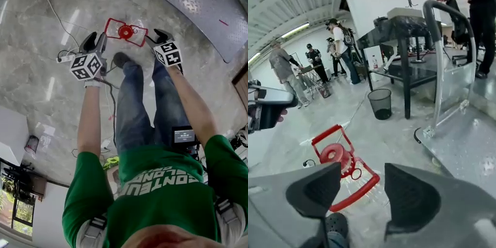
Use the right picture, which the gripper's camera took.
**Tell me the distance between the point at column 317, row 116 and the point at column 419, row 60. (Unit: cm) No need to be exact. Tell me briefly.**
Looks like 204 cm.

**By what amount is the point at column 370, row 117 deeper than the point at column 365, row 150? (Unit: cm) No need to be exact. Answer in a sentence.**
The gap is 29 cm.

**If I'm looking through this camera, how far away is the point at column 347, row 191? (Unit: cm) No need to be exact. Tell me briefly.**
55 cm.

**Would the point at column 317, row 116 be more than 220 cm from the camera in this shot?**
No

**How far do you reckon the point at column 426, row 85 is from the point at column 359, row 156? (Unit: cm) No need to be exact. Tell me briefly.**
Looks like 107 cm.

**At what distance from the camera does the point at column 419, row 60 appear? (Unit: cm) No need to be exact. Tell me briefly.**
Maybe 139 cm.

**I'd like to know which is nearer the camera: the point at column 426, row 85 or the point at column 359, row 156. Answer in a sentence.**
The nearer one is the point at column 359, row 156.

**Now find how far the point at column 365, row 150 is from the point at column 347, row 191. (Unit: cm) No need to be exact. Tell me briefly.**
Roughly 34 cm in a straight line.

